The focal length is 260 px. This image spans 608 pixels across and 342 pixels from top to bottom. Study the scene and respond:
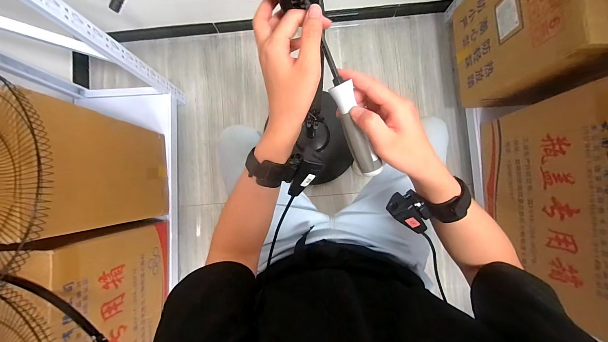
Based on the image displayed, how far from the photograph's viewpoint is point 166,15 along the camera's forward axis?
109.5 centimetres

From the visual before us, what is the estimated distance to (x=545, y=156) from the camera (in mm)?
718

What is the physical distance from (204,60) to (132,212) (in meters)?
0.769

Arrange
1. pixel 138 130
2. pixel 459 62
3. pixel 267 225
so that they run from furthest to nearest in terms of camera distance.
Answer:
pixel 459 62 > pixel 138 130 > pixel 267 225

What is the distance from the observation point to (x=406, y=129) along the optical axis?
10.58 inches

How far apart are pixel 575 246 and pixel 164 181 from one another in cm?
128.1

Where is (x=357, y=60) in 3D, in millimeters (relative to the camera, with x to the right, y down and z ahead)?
(250, -514, 1193)

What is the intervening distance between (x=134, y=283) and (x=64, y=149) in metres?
0.456

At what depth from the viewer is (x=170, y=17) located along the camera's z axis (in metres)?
1.106

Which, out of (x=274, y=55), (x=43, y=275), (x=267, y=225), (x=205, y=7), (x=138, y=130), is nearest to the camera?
(x=274, y=55)

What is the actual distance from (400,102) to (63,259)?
2.510ft

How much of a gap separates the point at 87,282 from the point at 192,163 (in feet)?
2.012

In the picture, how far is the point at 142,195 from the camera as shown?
888mm

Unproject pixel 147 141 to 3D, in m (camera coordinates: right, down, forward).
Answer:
(-0.552, -0.104, 0.902)

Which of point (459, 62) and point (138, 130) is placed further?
point (459, 62)

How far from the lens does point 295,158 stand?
343 mm

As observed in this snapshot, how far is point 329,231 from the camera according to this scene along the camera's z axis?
1.894ft

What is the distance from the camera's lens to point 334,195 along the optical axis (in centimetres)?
115.2

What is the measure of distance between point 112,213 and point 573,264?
49.46 inches

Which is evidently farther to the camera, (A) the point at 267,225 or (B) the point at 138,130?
(B) the point at 138,130

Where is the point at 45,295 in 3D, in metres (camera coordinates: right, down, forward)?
(-0.546, 0.263, 0.539)

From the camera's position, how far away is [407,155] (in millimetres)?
277

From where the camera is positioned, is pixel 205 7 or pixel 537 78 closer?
pixel 537 78
